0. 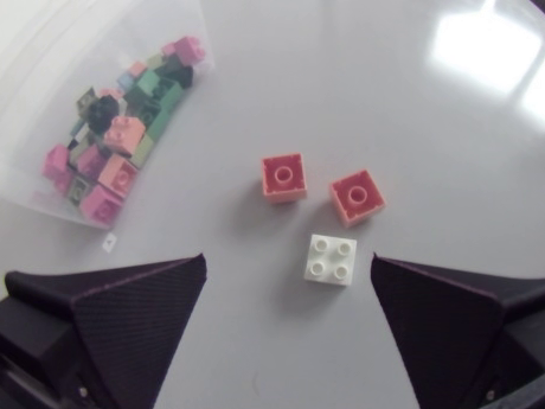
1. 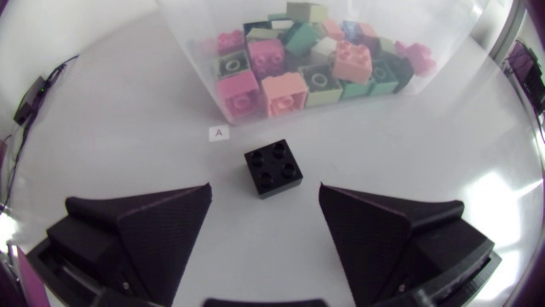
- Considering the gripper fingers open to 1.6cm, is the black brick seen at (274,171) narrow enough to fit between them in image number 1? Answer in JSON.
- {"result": false}
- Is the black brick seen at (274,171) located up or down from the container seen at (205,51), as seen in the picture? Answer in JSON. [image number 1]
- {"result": "down"}
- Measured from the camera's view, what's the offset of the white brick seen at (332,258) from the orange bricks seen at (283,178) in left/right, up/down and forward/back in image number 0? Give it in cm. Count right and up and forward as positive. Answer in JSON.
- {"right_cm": 3.3, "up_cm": -5.5, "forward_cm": -3.1}
